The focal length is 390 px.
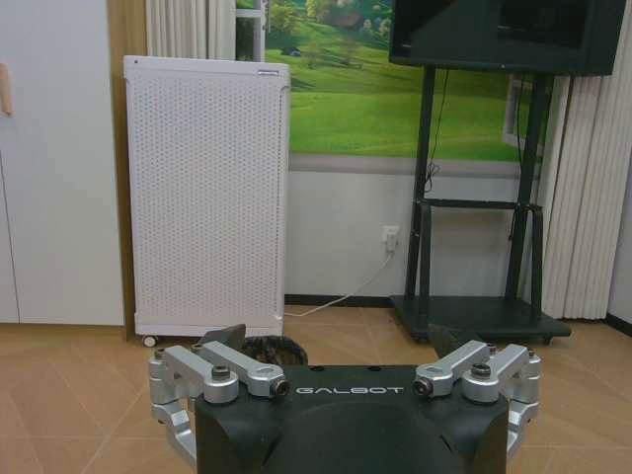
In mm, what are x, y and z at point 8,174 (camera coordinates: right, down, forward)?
(-1111, -249, 1383)

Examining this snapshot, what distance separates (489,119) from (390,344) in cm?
117.7

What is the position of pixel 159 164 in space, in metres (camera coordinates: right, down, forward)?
(-0.556, -0.278, 1.361)

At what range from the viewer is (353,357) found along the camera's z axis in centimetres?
150.8

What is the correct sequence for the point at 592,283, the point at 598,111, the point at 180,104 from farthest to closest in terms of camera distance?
the point at 592,283 → the point at 598,111 → the point at 180,104

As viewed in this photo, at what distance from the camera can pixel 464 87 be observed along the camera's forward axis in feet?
6.034

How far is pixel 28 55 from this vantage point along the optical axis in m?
1.306

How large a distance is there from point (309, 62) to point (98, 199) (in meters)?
1.099

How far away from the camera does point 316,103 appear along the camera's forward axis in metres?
1.840

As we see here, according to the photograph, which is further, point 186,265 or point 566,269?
point 566,269

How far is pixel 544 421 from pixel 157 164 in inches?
58.90

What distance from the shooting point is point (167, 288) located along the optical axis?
1454 mm

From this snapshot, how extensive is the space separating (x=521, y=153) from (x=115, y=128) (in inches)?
71.29

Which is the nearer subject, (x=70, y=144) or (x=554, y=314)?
(x=70, y=144)

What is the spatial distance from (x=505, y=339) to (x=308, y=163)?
1188 mm

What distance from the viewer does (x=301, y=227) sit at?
1961mm

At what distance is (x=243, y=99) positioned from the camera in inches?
52.44

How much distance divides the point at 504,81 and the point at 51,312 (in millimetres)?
2212

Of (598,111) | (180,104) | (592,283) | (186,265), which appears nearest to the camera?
(180,104)

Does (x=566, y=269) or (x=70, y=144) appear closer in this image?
(x=70, y=144)

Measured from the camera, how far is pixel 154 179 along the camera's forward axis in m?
1.370

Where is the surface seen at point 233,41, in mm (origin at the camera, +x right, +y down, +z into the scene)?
(-366, -880, 1684)

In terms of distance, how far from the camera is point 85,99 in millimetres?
1338
